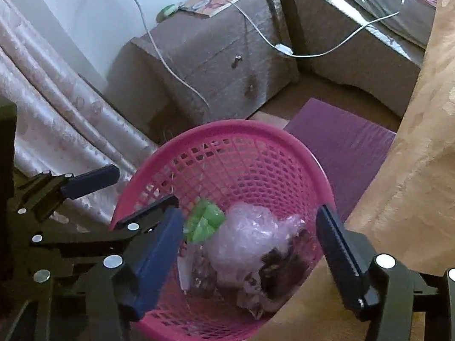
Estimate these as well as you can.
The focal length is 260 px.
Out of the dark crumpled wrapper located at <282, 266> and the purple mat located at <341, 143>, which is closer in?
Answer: The dark crumpled wrapper.
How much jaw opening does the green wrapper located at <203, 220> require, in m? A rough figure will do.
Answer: 0.03 metres.
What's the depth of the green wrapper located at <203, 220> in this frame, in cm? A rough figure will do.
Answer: 27 centimetres.
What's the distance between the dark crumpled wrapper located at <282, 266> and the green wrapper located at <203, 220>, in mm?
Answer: 97 millimetres.
